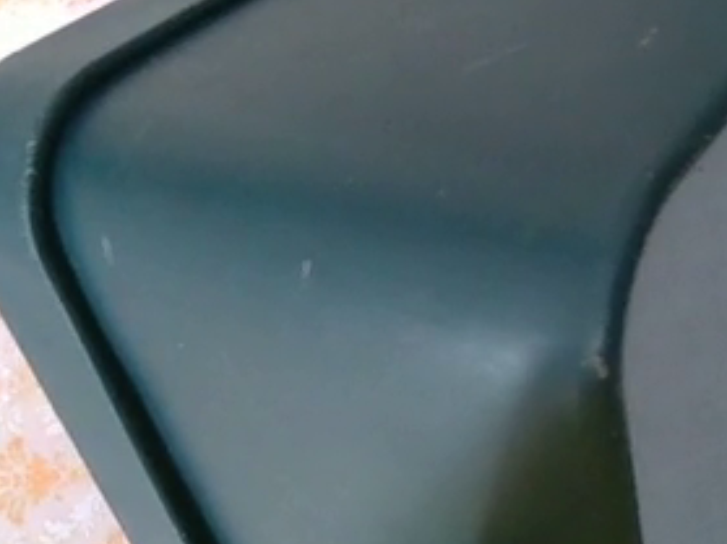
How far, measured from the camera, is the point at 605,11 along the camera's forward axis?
94 millimetres

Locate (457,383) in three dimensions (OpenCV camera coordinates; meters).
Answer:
(0.007, 0.008, 0.076)

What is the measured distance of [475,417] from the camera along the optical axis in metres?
0.077

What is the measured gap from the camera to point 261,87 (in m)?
0.097

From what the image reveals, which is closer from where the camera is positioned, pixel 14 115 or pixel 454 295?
pixel 454 295

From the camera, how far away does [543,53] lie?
3.53 inches

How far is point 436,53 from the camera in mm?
94

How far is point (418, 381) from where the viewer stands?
7.9 cm

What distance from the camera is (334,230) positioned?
0.081 metres

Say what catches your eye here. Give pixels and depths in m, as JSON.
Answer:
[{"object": "box", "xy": [426, 175], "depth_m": 0.079}]

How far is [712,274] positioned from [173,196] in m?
0.047

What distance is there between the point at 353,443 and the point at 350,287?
0.017 meters

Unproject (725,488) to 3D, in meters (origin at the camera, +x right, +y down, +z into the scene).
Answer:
(0.035, 0.021, 0.095)

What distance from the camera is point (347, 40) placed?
3.97 inches

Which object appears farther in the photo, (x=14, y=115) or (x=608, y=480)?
(x=14, y=115)
